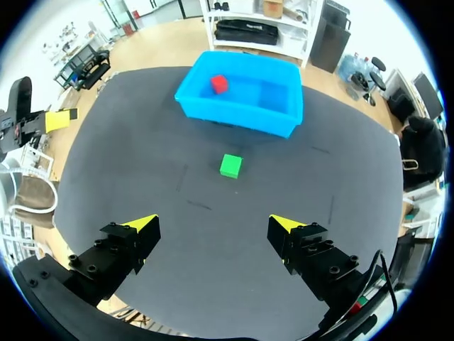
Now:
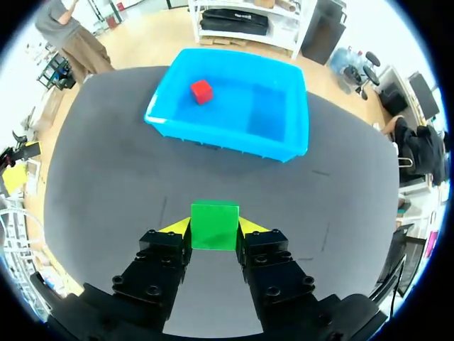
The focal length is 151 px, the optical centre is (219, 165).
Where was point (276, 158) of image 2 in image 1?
[280, 134]
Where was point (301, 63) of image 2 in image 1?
[311, 72]
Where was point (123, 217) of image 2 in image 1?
[143, 185]
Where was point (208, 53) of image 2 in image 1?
[225, 55]
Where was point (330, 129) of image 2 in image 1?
[329, 117]
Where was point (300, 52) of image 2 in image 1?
[309, 61]
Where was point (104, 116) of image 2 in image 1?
[132, 103]
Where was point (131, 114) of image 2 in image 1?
[158, 101]
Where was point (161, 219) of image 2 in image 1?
[179, 185]
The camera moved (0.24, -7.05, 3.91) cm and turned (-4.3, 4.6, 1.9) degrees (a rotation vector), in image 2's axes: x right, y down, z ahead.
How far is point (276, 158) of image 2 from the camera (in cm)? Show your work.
Same point in image 1: (280, 134)
Lens distortion: too large to triangulate
Depth by eye ≈ 22.9 cm
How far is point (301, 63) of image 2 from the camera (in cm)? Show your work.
Same point in image 1: (311, 72)
Lens distortion: too large to triangulate
Depth by eye ≈ 118.6 cm
